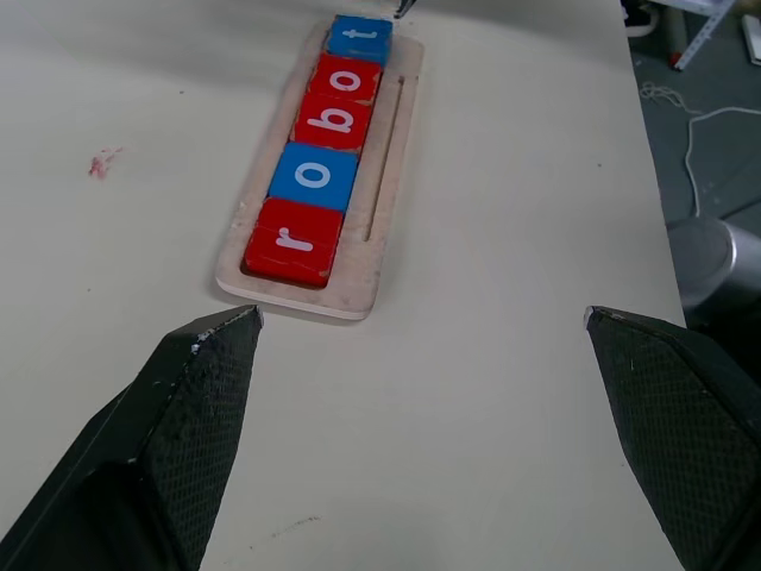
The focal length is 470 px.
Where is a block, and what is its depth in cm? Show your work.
Position in the image: (294, 237)
Edge pixels: (252, 233), (334, 251)
Size in pixels = √((334 − 252)² + (251 − 233)²) = 84 px
Real size ≈ 3.1 cm
Depth = focal length × real size ÷ size in pixels = 470 × 3.1 ÷ 84 = 17.3 cm
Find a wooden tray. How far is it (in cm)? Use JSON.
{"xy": [347, 297], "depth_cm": 17.3}
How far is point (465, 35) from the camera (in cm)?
26.8
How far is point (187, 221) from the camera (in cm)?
18.1
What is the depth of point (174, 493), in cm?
6.4
